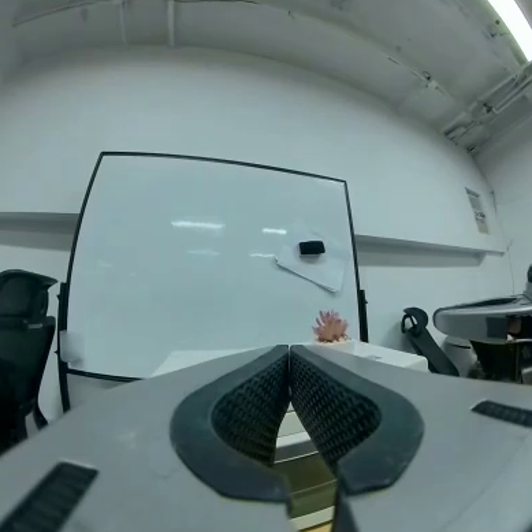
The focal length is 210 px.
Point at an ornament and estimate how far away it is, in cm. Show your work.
Position in the image: (331, 326)
Edge pixels: (313, 327), (348, 327)
Size in pixels = 348 - 313 = 35 px
Actual size: about 4.8 cm
Distance from the camera = focal length * actual size / size in pixels = 210 * 4.8 / 35 = 28.8 cm
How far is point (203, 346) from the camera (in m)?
0.635
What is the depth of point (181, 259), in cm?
69.0
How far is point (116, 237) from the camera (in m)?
0.633
